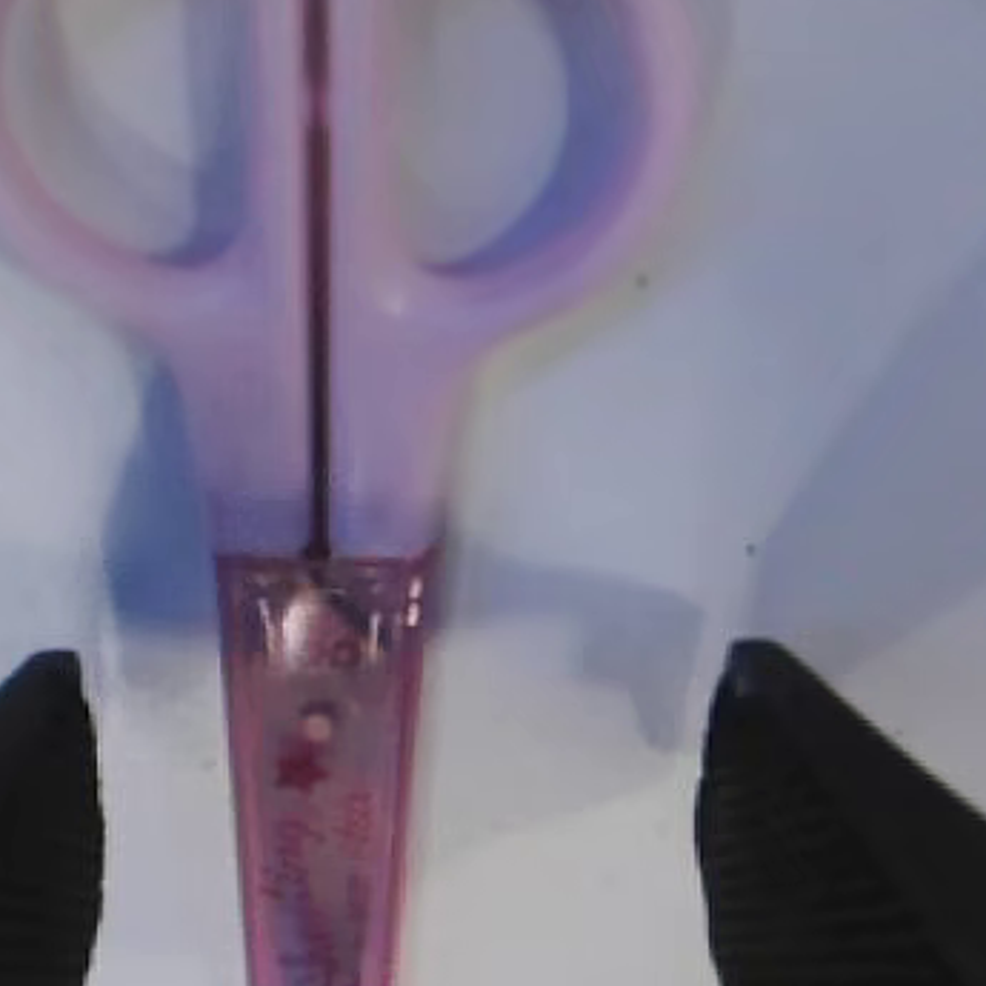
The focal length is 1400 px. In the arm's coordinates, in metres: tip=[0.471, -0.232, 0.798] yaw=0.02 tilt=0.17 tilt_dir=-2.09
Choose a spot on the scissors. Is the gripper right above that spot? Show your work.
Scissors: pixel (321, 352)
Going straight down, the gripper lands at: (393, 685)
Error right in the image ≈ -0.006 m
Error up in the image ≈ 0.030 m
Image right, in the arm's axes = (cos(yaw), sin(yaw)) = (cos(0.02), sin(0.02)) = (1.000, 0.020)
Image up, in the arm's axes = (-sin(yaw), cos(yaw)) = (-0.020, 1.000)
Move = error right * image right + error up * image up = -0.006 * (1.000, 0.020) + 0.030 * (-0.020, 1.000) = (-0.007, 0.030) m
Target = tip + move = (0.471, -0.232) + (-0.007, 0.030) = (0.464, -0.202) m
Length of the move = sqrt((-0.007)^2 + 0.030^2) = 0.031 m
Lined up (within 0.02 m)? 0.031 >= 0.02, so no
